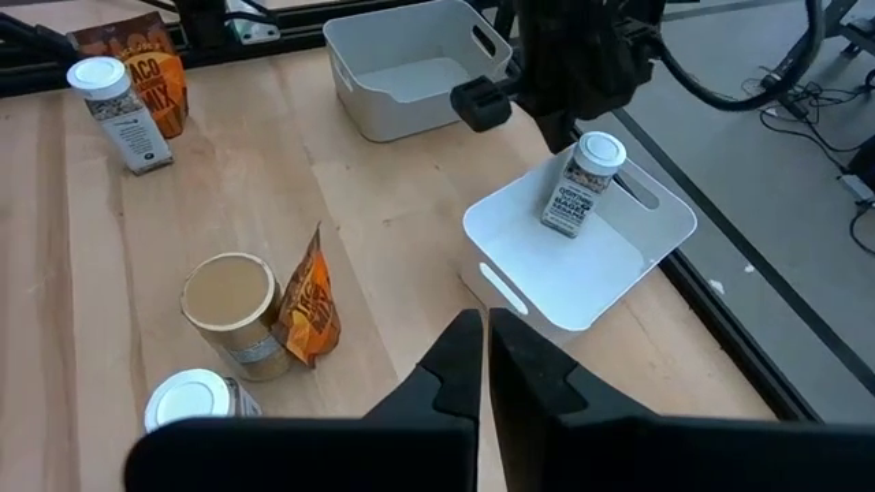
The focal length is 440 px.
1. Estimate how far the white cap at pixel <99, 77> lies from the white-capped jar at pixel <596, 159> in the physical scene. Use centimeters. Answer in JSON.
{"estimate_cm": 44}
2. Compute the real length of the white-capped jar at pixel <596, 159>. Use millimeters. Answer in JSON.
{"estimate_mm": 111}
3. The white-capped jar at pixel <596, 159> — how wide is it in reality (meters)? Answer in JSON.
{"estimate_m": 0.04}
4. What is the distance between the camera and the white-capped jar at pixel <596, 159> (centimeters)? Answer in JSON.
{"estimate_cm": 39}
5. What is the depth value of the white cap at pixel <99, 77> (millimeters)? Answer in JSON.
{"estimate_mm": 382}
